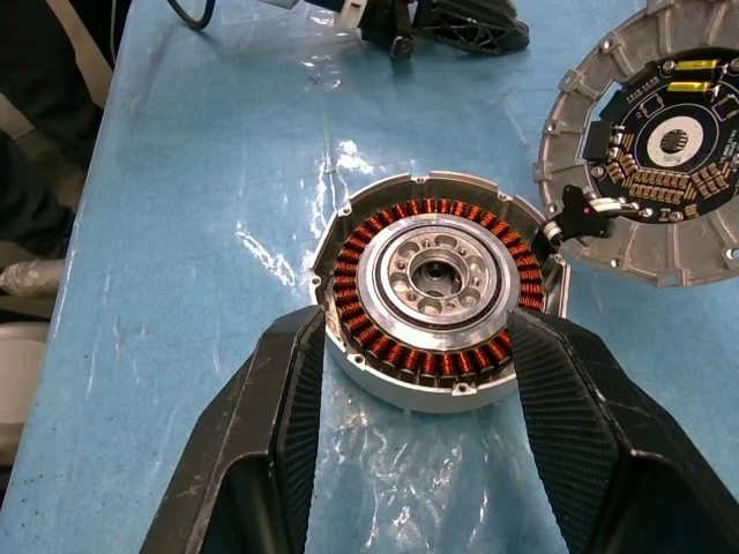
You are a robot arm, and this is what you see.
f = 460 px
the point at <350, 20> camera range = 257 millimetres.
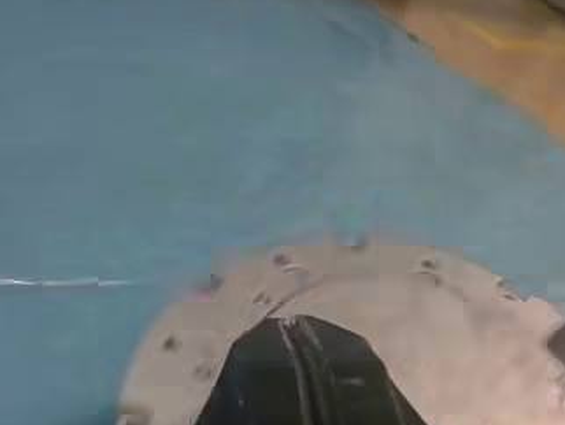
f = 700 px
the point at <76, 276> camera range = 192 millimetres.
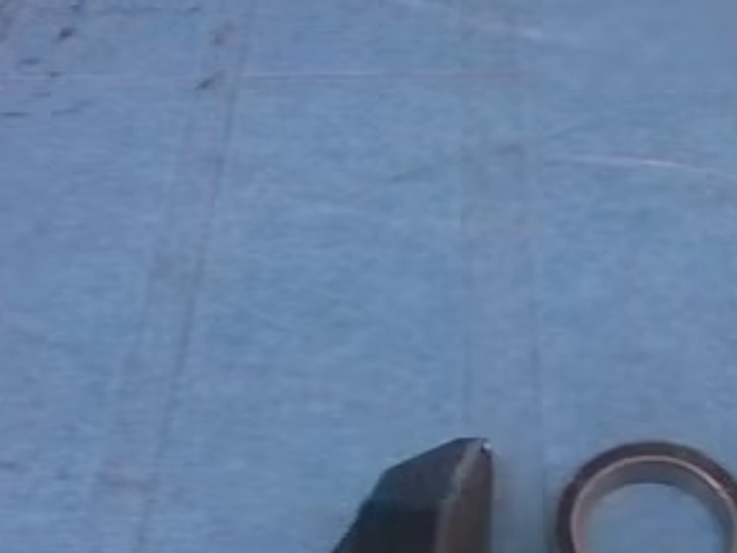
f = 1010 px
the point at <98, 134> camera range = 157 millimetres.
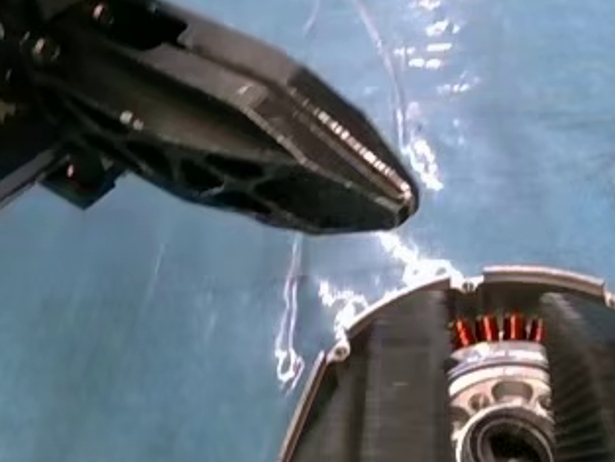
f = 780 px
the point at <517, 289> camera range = 170 millimetres.
